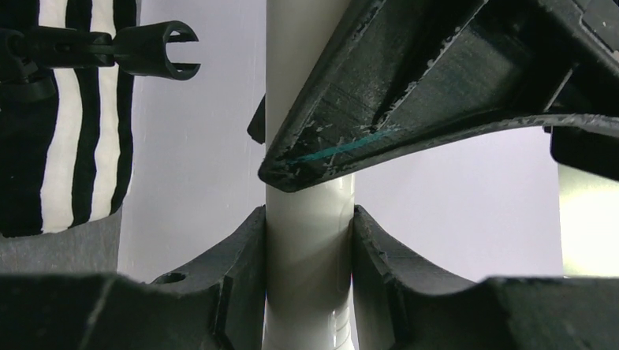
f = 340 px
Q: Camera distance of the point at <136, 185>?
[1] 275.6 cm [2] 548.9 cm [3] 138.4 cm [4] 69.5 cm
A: [4]
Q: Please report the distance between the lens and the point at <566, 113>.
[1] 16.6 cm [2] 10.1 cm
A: [2]
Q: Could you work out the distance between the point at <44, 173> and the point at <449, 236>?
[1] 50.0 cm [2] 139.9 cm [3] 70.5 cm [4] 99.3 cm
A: [3]
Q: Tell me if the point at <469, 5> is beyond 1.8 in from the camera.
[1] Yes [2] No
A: [1]
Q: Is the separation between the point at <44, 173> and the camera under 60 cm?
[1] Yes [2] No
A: [1]
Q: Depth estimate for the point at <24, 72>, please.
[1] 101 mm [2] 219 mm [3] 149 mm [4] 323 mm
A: [2]
